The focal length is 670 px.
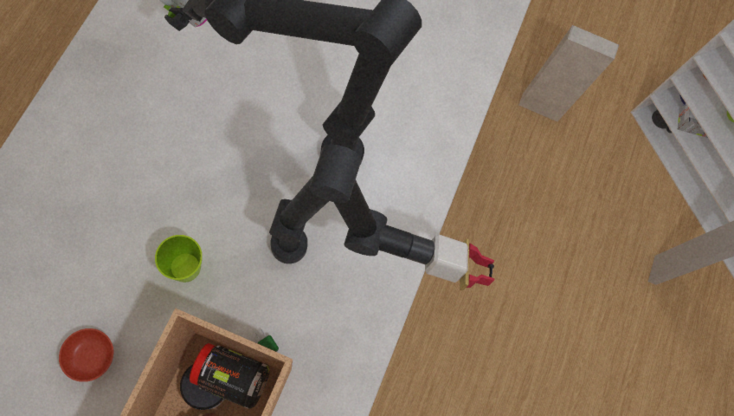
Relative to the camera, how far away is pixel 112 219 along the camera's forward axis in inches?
51.06

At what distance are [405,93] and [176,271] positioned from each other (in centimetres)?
60.6

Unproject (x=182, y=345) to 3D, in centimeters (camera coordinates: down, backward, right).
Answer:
(24.0, -117.5, -32.4)

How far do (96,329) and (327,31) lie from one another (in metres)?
0.69

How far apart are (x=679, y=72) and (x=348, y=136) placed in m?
1.62

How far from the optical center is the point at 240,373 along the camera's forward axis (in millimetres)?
1124

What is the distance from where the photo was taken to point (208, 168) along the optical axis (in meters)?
1.35

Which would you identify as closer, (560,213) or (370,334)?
(370,334)

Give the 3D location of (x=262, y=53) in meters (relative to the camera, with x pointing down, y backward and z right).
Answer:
(-0.332, -1.442, -0.224)

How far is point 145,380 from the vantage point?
1.02m

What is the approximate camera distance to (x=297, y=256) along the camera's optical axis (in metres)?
1.28

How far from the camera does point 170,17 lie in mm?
1150

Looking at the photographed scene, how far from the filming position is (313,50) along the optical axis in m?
1.46

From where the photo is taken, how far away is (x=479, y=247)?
7.767ft

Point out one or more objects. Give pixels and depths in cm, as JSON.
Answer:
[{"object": "cup", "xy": [179, 258], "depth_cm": 128.5}, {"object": "jar", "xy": [229, 375], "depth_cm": 112.1}, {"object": "bowl", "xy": [86, 354], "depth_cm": 121.4}, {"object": "plug", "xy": [268, 342], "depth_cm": 123.6}]

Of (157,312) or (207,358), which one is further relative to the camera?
(157,312)

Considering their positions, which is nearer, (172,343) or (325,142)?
(172,343)

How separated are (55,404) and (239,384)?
34.9cm
